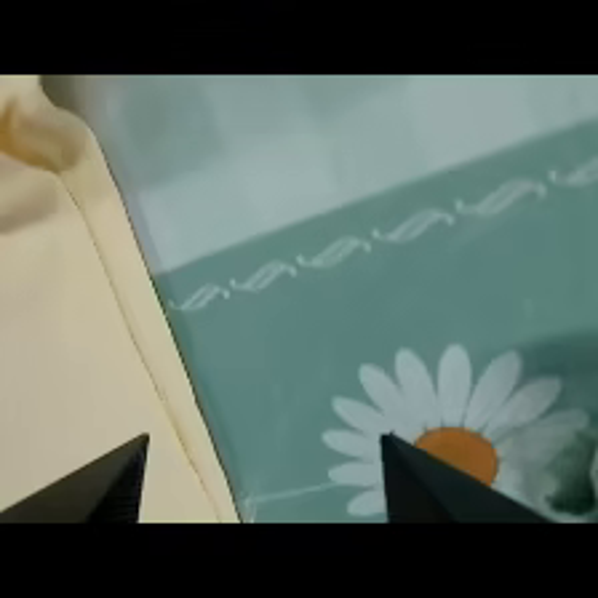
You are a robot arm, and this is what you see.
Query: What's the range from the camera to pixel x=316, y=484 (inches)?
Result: Close to 12.7 inches.
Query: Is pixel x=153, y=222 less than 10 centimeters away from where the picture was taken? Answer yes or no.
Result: No.
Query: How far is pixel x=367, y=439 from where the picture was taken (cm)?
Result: Maybe 30.8 centimeters.
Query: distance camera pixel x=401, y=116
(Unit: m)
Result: About 0.260 meters.
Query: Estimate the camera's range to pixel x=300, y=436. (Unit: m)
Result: I'd estimate 0.316 meters.
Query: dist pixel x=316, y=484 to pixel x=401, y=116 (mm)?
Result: About 186 millimeters.
